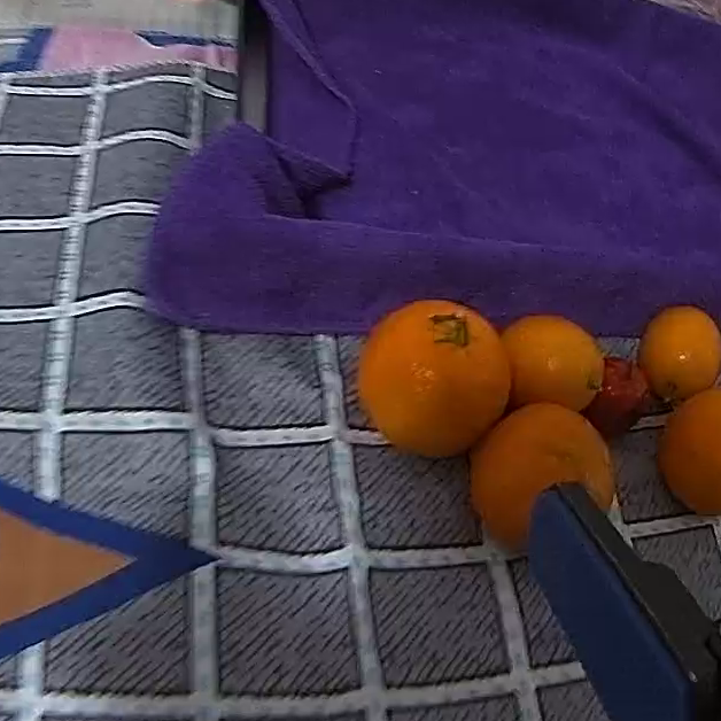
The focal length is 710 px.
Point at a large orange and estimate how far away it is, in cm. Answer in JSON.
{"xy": [431, 369], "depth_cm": 17.8}
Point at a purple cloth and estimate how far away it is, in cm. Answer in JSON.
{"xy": [501, 140], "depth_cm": 28.2}
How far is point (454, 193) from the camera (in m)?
0.257
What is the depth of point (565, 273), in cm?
20.3
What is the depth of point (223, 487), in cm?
18.1
